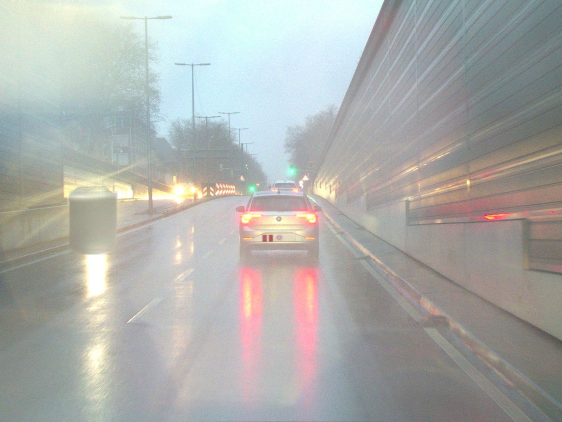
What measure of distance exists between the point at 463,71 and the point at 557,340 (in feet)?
22.5

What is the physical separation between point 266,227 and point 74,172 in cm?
909

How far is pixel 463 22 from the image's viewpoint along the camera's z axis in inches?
667

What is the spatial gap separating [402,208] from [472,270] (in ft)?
35.9

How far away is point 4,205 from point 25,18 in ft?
15.2

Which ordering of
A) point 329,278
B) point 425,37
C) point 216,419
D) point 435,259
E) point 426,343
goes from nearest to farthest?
point 216,419
point 426,343
point 435,259
point 425,37
point 329,278

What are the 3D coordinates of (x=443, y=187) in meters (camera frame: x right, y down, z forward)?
(2.67, -0.39, 19.76)

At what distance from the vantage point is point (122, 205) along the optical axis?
5108 cm

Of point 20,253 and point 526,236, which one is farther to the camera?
point 20,253

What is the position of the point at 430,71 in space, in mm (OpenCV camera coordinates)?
(2660, -2459, 21371)

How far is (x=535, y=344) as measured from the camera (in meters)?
12.1

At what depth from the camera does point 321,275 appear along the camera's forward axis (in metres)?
24.8

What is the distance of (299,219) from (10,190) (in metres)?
6.01

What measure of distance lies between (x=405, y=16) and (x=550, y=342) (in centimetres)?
1560

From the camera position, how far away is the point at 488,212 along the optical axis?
1503 cm

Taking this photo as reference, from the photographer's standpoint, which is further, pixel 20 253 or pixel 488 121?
pixel 20 253

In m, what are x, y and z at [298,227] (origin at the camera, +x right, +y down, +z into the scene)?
(0.36, 0.33, 24.79)

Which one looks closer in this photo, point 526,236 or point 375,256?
point 526,236

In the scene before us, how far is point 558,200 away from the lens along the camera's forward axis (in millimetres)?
11122

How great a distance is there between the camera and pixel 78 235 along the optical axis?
103 ft

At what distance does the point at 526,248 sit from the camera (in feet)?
40.8

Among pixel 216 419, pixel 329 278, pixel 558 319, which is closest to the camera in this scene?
pixel 216 419

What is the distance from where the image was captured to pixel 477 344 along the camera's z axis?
11.9 meters
